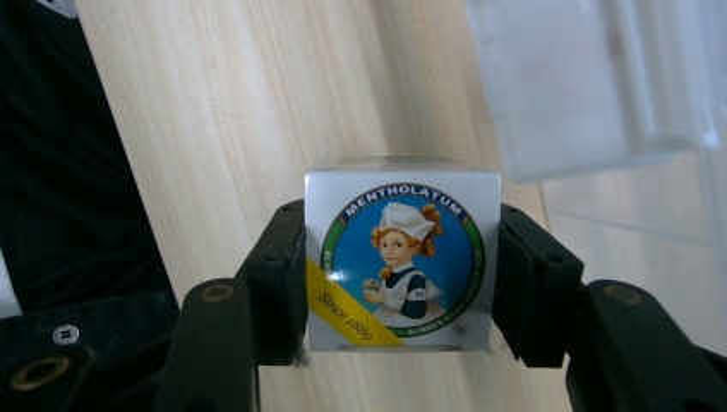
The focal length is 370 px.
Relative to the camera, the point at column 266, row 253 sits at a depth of 2.9 inches.
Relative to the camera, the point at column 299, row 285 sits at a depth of 3.1 inches.
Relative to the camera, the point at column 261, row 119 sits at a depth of 6.9 inches.
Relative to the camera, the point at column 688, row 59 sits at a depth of 3.2 inches.
